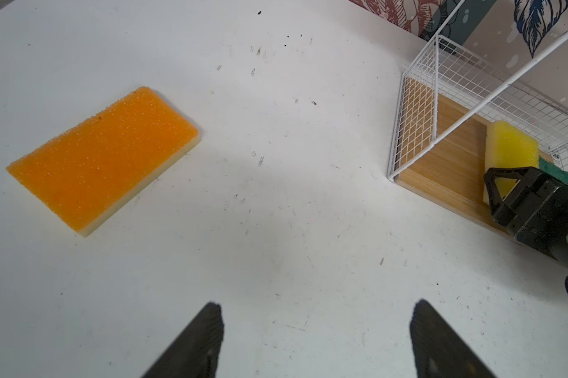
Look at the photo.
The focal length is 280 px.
<question>Picture the camera frozen in place: which way must the orange sponge at (93, 166) move to reach the horizontal centre of the image?</question>
<answer>right</answer>
<question>Which horizontal side of the robot's hand does the yellow sponge at (512, 147) occupy in the photo?</question>
<answer>right</answer>
<question>After a forward step of 16 cm, would the gripper's fingertips sit beyond the orange sponge at (93, 166)? Yes or no?</question>
<answer>Yes</answer>
<question>Depth from the camera, the orange sponge at (93, 166) as reference: is the yellow sponge at (512, 147) farther or closer?</question>
<answer>farther</answer>
